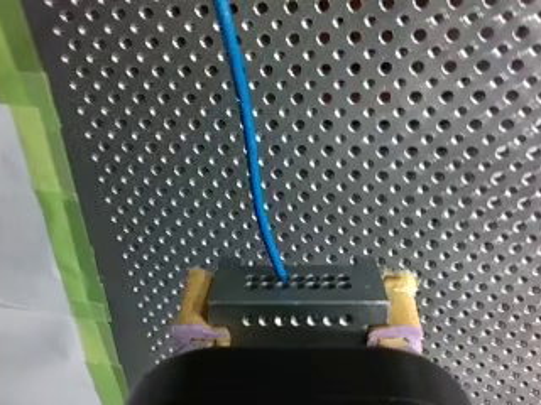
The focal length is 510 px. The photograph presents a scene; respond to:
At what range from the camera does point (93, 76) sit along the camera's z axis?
0.39m

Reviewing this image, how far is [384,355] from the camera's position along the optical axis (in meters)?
0.08

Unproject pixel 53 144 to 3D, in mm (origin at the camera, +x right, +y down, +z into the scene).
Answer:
(-177, -47, 426)

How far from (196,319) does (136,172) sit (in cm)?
32.6

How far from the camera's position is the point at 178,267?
467 mm

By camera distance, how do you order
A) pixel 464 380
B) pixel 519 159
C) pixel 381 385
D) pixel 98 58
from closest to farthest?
1. pixel 381 385
2. pixel 519 159
3. pixel 98 58
4. pixel 464 380

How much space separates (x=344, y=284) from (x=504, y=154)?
273 mm

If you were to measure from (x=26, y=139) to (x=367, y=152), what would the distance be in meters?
0.28

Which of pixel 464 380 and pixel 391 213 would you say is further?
pixel 464 380

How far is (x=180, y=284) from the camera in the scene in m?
0.48

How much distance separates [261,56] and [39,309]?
0.37 meters

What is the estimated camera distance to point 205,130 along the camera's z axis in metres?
0.39

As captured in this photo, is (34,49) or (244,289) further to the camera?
(34,49)

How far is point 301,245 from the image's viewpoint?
1.385 ft

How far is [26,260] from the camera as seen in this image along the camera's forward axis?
0.51 meters

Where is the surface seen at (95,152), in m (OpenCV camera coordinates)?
(-0.141, -0.040, 0.421)

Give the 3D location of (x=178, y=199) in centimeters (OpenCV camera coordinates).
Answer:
(-7.6, -0.2, 42.7)

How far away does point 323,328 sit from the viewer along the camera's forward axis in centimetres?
11.3

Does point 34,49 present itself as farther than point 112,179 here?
No

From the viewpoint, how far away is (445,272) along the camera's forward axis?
0.41 metres

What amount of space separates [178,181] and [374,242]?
16.6 cm

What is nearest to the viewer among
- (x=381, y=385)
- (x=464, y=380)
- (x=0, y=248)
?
(x=381, y=385)

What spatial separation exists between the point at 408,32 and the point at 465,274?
0.20m
